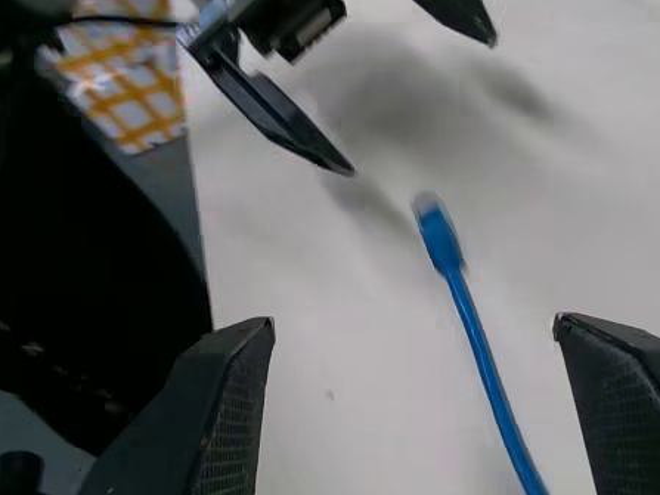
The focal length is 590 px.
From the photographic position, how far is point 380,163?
11.35 inches

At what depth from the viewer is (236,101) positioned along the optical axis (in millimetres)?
233

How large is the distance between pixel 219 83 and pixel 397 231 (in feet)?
0.314

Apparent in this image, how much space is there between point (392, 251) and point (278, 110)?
75 millimetres

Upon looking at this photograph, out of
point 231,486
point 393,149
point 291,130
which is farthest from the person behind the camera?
point 393,149

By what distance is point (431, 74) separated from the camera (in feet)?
1.025

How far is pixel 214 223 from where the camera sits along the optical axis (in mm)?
321

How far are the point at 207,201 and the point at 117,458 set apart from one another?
28.5 centimetres

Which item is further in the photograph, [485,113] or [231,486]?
[485,113]

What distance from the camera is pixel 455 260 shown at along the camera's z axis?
22.2cm

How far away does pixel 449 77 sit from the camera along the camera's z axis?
0.306 m

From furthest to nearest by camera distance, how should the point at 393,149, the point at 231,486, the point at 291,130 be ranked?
the point at 393,149 > the point at 291,130 > the point at 231,486

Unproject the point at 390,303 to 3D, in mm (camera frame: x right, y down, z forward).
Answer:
(24, 22, 232)

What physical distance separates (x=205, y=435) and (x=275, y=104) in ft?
0.584

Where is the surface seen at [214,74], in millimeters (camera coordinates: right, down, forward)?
(-46, -69, 237)

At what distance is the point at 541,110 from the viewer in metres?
0.267

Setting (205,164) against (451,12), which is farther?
(205,164)

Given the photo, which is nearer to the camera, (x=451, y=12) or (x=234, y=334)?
(x=234, y=334)

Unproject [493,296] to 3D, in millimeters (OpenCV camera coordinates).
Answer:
(61, 18, 212)

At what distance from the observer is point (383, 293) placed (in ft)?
0.779

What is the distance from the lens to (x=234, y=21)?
22.5 centimetres
